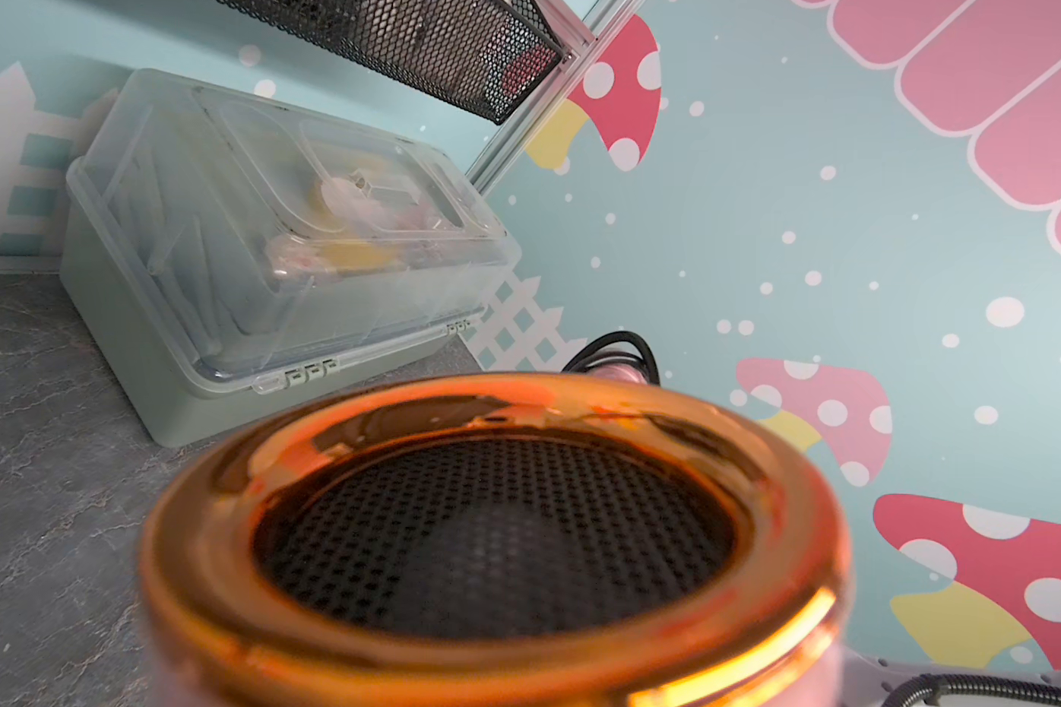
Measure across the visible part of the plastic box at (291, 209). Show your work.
Actual span ≈ 40.3 cm
Edges: (68, 292), (442, 154)
Apparent span = sqrt((442 - 68)^2 + (292 - 154)^2) = 399 px
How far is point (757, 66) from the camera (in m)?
0.653
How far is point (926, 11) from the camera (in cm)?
56.6
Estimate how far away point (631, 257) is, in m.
0.754
